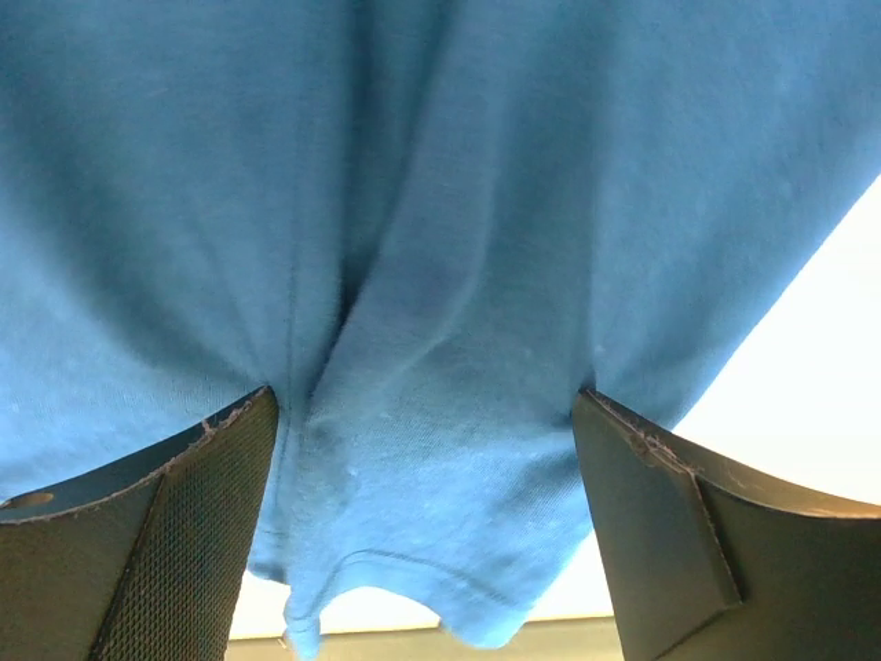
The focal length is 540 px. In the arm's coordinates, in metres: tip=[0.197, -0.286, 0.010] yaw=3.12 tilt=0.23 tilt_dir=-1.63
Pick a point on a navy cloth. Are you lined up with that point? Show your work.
Navy cloth: pixel (430, 219)
Where the gripper would land: (429, 399)
Offset right in the picture ≈ 0.001 m
Offset up in the picture ≈ 0.057 m
Picture right, in the arm's axes = (cos(yaw), sin(yaw)) = (cos(3.12), sin(3.12)) = (-1.000, 0.022)
Picture up, in the arm's axes = (-sin(yaw), cos(yaw)) = (-0.022, -1.000)
Move = offset right × picture right + offset up × picture up = 0.001 × (-1.000, 0.022) + 0.057 × (-0.022, -1.000) = (-0.002, -0.057) m
New position = tip + move = (0.197, -0.286) + (-0.002, -0.057) = (0.195, -0.343) m
Length of the move = √((-0.002)² + (-0.057)²) = 0.057 m
Lined up (within 0.02 m)? 0.057 ≥ 0.02, so no
